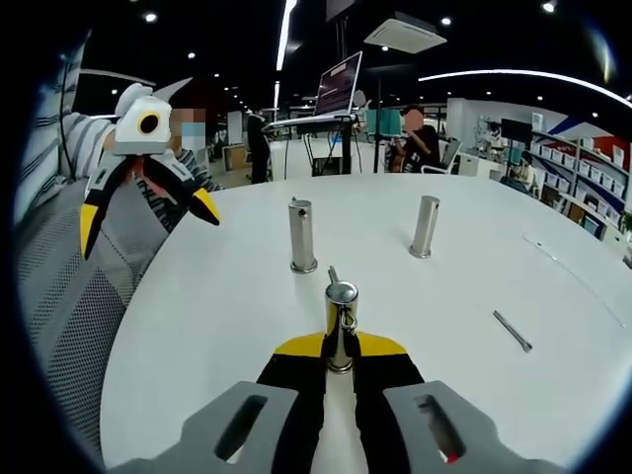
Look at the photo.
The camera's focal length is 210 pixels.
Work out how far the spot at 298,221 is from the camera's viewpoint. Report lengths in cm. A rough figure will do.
17 centimetres.
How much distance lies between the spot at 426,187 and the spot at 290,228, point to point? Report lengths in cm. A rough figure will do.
44 centimetres.
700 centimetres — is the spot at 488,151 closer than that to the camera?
Yes.
